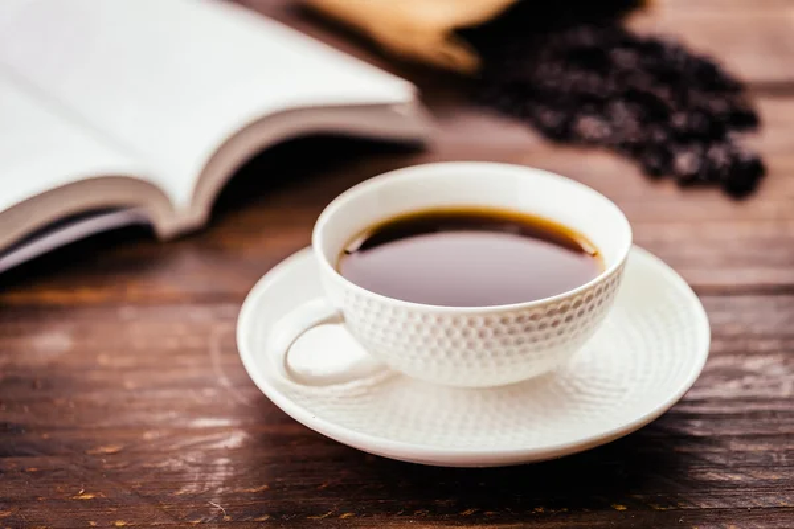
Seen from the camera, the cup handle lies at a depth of 444 mm.
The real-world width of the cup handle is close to 27 mm.
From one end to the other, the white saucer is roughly 142 mm.
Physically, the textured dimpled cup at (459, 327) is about 112 mm in length.
